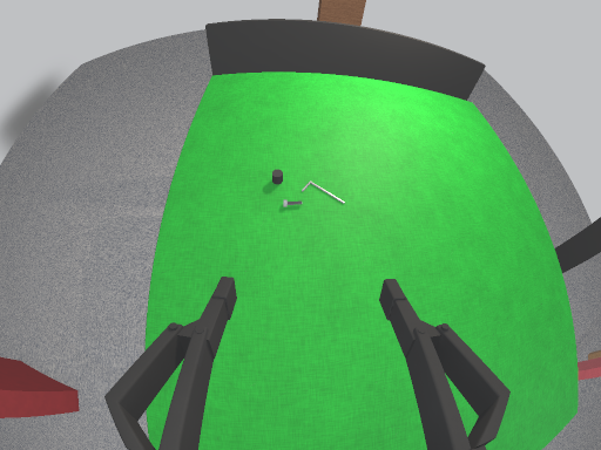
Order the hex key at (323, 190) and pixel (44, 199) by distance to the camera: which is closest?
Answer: Of the hex key at (323, 190) and pixel (44, 199), the camera is closer to the hex key at (323, 190).
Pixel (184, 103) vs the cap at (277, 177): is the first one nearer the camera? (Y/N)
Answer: N
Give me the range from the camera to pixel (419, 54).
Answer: The estimated depth of pixel (419, 54) from the camera is 59.6 cm.
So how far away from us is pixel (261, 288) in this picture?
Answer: From where the picture was taken, pixel (261, 288) is about 33.6 cm away.
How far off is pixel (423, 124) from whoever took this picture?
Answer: Pixel (423, 124) has a depth from the camera of 55.9 cm.
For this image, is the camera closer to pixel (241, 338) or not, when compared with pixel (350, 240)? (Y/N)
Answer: Y
